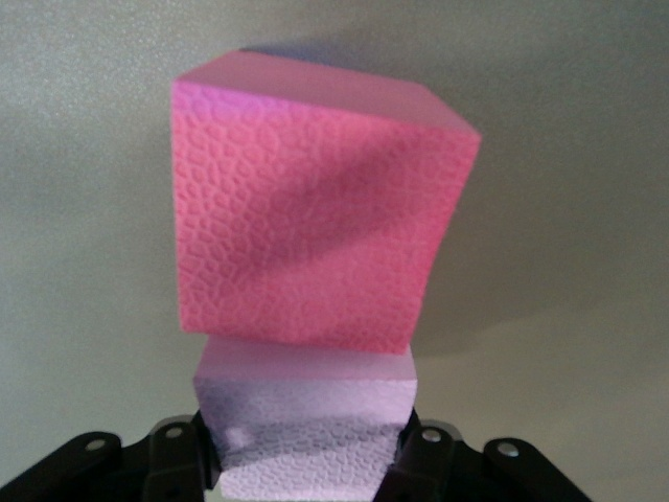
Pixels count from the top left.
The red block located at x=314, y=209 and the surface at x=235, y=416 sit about 6.9 centimeters from each other.
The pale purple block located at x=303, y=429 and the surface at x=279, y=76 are 9.7 centimeters apart.
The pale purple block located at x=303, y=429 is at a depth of 12.0 centimeters.
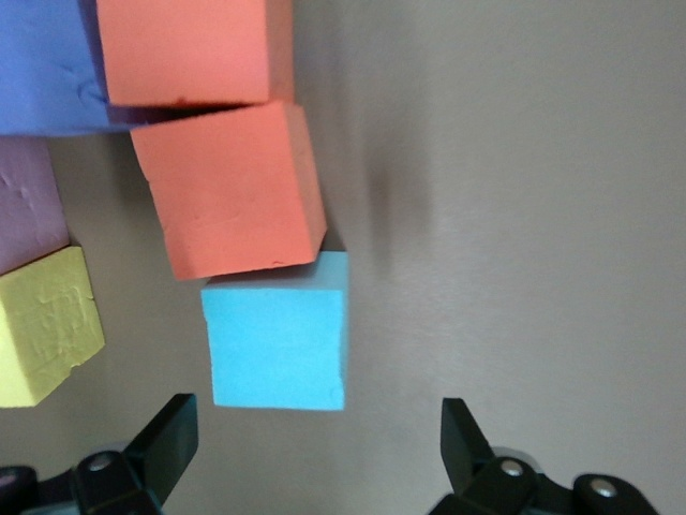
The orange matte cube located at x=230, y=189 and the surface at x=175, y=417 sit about 8.2 centimeters from each other.
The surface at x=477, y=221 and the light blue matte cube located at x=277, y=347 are 12.0 centimeters apart.
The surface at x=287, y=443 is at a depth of 26.5 centimeters.
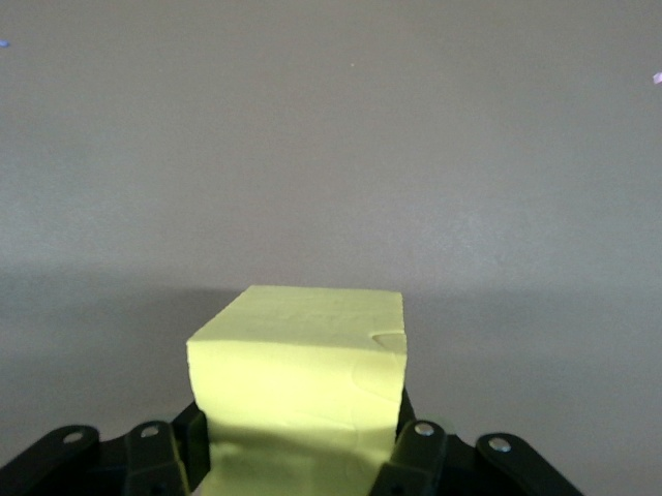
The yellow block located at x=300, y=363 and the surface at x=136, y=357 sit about 18.8 centimeters from each other.
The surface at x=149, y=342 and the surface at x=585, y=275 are 31.8 centimeters apart.
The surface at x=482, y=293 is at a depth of 29.2 centimeters.
